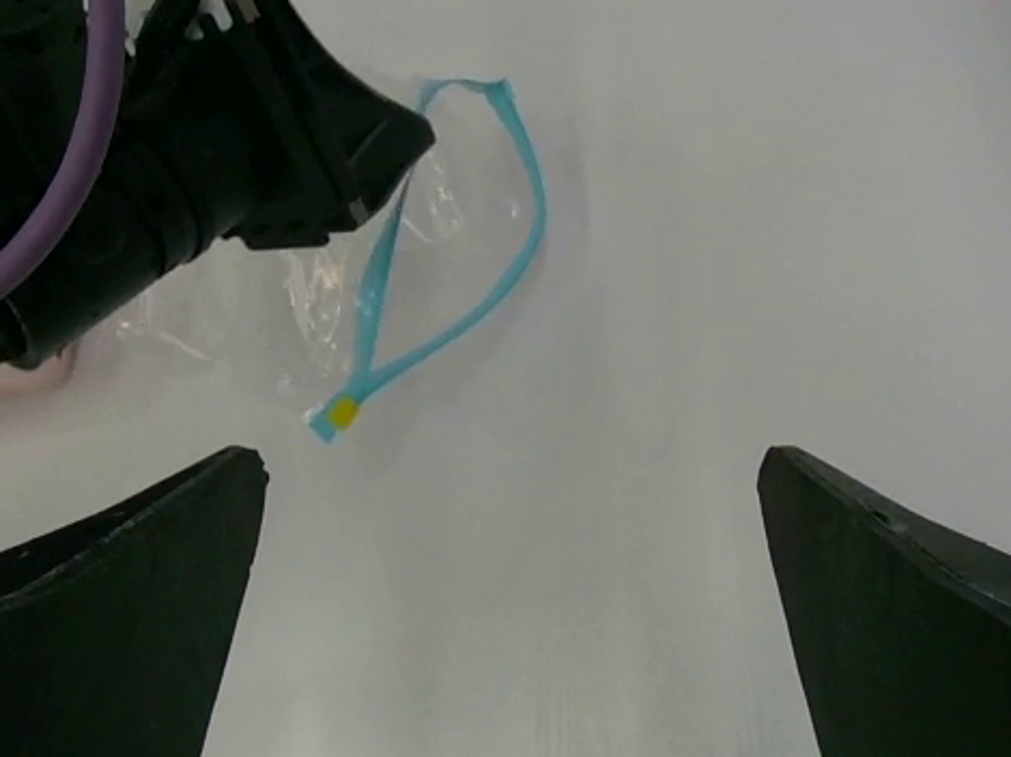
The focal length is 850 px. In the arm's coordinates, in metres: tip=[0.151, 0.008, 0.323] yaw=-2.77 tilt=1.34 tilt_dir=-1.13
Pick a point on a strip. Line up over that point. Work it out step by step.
Strip: at (495, 300)
Spot straight below the gripper: (682, 652)
Offset right in the picture ≈ -0.099 m
Offset up in the picture ≈ 0.212 m
Picture right, in the arm's axes = (cos(yaw), sin(yaw)) = (cos(-2.77), sin(-2.77)) = (-0.932, -0.363)
Picture up, in the arm's axes = (-sin(yaw), cos(yaw)) = (0.363, -0.932)
Move = offset right × picture right + offset up × picture up = -0.099 × (-0.932, -0.363) + 0.212 × (0.363, -0.932) = (0.169, -0.162) m
New position = tip + move = (0.151, 0.008) + (0.169, -0.162) = (0.320, -0.154) m
Length of the move = √(0.169² + (-0.162)²) = 0.234 m
Already lined up (within 0.02 m)? 0.234 ≥ 0.02, so no
